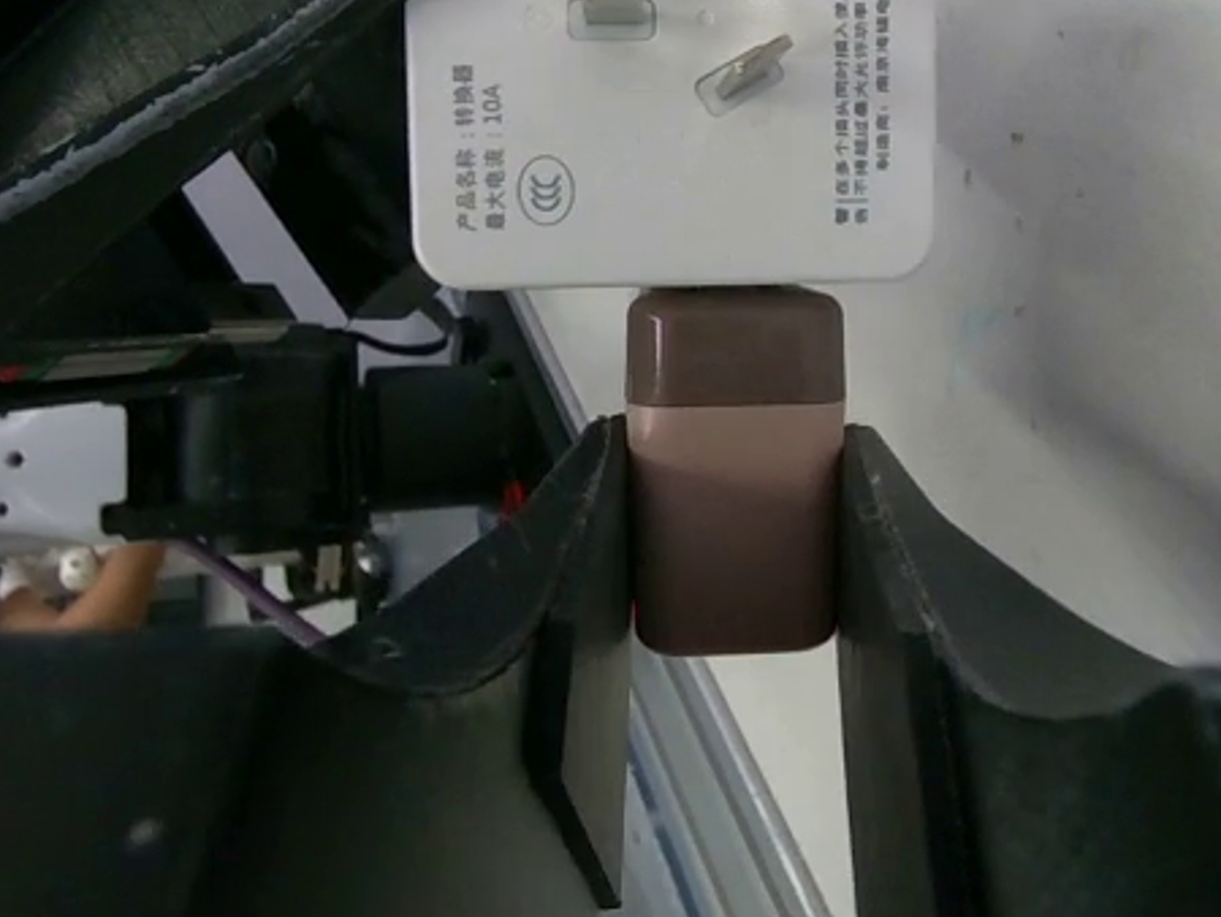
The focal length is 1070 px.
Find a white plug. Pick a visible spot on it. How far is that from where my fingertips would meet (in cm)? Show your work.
Where the fingertips would meet: at (738, 452), depth ≈ 14.9 cm
White plug: at (676, 88), depth ≈ 11.6 cm
Ahead = object depth - fingertip depth = 11.6 - 14.9 = -3.3 cm
Right of the fingertips ≈ -0.6 cm
Down from the fingertips ≈ -4.3 cm
Straight-line distance = √(ahead² + right² + down²) = √((-3.3)² + (-0.6)² + (-4.3)²) = 5.5 cm
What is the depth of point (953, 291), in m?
0.215
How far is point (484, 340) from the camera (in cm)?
51.4
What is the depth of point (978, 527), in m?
0.208
